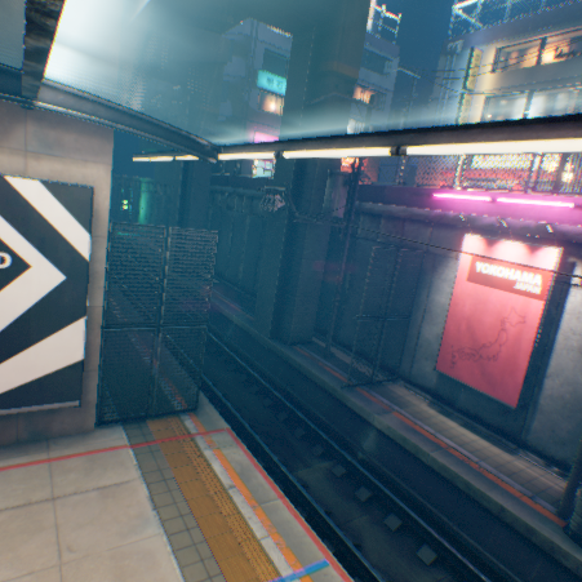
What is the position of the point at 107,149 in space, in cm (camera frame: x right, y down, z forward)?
(-371, -287, 820)

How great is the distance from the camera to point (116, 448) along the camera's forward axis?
9040 millimetres

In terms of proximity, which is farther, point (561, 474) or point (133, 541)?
point (561, 474)

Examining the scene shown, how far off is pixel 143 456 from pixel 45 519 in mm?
2262

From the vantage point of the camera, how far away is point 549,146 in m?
2.98

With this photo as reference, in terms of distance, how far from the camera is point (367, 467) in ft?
40.5

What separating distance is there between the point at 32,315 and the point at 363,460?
9697 mm

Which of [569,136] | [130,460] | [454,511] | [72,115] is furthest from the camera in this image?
[454,511]

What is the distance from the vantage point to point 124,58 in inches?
946

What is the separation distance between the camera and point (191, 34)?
79.9 feet

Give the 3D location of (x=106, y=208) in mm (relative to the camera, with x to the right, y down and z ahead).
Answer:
(-3848, -1721, 8464)

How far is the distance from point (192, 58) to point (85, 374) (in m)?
22.4

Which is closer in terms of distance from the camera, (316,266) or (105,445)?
(105,445)

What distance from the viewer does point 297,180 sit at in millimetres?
16684

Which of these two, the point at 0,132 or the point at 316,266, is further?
the point at 316,266

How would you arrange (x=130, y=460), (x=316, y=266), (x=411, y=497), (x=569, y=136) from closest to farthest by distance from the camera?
1. (x=569, y=136)
2. (x=130, y=460)
3. (x=411, y=497)
4. (x=316, y=266)

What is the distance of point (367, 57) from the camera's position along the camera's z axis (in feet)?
126

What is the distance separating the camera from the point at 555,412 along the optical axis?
1107 centimetres

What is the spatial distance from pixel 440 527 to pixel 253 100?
31.5 metres

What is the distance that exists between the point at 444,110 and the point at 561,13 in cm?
803

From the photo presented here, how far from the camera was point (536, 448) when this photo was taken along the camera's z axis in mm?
11465

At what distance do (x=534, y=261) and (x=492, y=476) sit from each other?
5.54m

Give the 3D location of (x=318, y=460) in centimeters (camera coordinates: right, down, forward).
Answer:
(76, 486, 1199)
